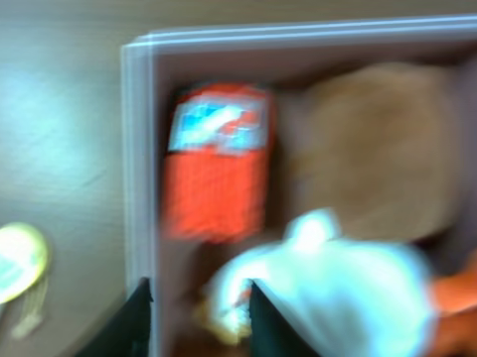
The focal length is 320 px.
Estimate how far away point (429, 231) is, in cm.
16.2
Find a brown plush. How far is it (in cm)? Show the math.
Position in the image: (384, 163)
Edges: (382, 63), (382, 240)
Size in pixels = 240 - 63 = 177 px
Real size ≈ 9.4 cm
Distance from the camera = focal length × real size / size in pixels = 320 × 9.4 / 177 = 17.0 cm
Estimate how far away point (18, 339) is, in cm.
24.2
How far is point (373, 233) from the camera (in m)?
0.167
